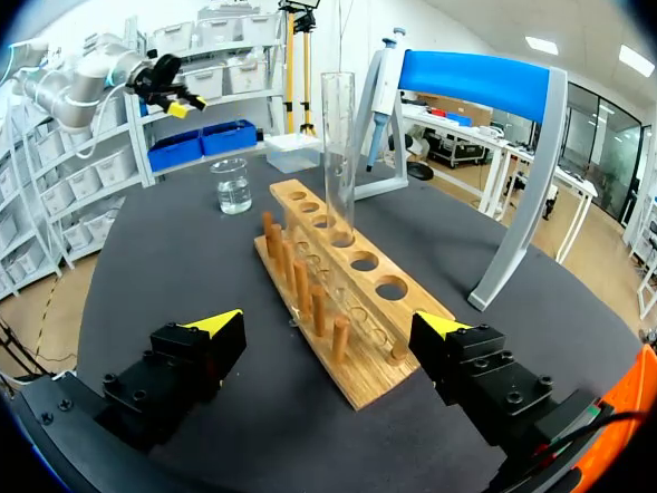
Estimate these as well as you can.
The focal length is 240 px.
- Which one is less deep in the scene, point 425,154 or point 311,81?
- point 311,81
- Is point 520,308 or point 171,65 the nearer one?
- point 520,308
- checking depth order, point 151,86 or point 484,174 nearer the camera?
- point 151,86
- How far back from the lens is point 514,321?
- 19.9 cm
- If I drew a straight line from point 514,321 to point 171,65, how long would it be?
- 72.4 cm
